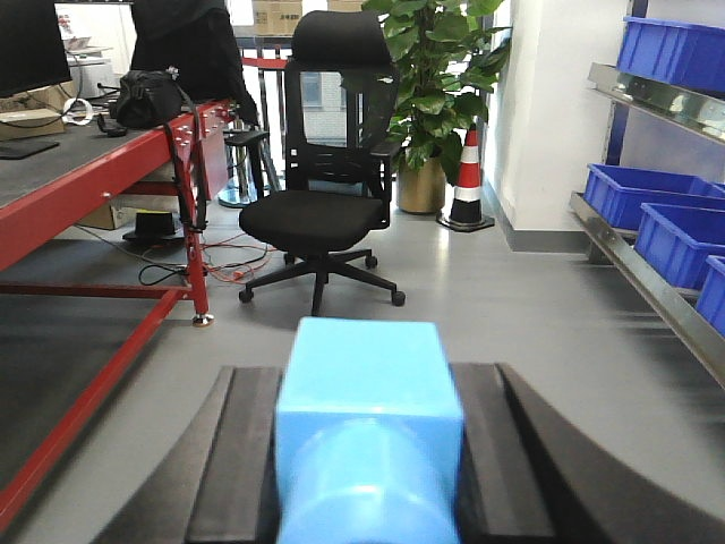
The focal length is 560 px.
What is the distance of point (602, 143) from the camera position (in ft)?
7.644

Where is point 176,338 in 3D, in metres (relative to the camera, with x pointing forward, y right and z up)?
(2.016, -0.669, -0.304)

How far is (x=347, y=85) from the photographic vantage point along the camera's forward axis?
2.155 meters

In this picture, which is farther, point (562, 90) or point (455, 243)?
point (455, 243)

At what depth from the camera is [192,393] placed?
1.732m

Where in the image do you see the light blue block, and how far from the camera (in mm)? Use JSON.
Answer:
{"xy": [368, 455], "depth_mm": 78}

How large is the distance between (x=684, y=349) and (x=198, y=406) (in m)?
1.594

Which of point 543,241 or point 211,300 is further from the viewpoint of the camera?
point 543,241

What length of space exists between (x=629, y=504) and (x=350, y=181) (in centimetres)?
223.3

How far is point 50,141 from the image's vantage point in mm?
1598

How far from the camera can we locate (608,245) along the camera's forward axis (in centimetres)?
198.8

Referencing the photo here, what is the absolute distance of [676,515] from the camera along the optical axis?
2.64 inches

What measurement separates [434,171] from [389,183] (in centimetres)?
91.0

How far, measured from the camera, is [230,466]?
81mm

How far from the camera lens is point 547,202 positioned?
248.2 cm

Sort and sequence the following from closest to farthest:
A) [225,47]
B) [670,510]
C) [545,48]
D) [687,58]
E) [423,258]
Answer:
[670,510] < [687,58] < [225,47] < [545,48] < [423,258]

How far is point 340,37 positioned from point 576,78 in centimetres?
95.3

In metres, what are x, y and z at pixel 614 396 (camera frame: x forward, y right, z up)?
(1.700, 0.754, -0.429)
